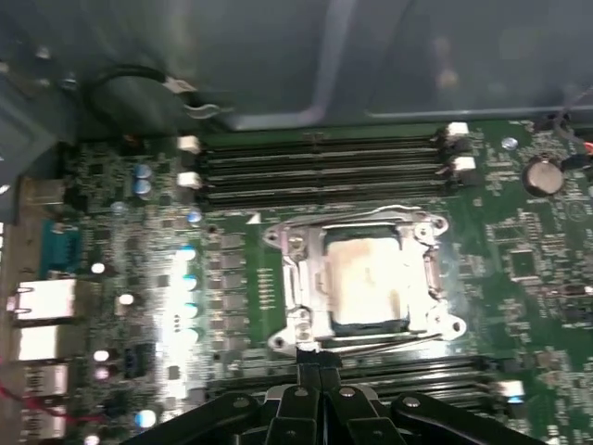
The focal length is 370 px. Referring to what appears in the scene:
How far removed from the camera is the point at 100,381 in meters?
0.181

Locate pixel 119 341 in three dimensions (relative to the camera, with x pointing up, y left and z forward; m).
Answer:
(-0.058, 0.090, 0.186)

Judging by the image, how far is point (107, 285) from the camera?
0.192m

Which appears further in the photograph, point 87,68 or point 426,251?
point 426,251

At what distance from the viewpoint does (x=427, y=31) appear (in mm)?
149

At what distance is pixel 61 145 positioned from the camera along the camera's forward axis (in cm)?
20.7

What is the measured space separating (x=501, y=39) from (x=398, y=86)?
48 mm

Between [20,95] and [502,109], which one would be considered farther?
[502,109]

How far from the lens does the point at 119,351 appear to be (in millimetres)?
182

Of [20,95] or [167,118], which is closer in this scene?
[20,95]

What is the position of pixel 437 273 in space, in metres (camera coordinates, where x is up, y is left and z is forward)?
(-0.024, -0.077, 0.197)

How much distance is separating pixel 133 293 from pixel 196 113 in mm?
100

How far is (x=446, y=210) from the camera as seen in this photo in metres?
0.210

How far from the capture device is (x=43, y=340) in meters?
0.159

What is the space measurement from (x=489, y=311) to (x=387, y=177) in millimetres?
92

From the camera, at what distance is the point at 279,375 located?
0.611 feet

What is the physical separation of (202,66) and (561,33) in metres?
0.157

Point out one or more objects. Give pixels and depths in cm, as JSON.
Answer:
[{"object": "cpu", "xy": [365, 283], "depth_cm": 19.1}, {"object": "green motherboard", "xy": [518, 251], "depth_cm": 20.8}]
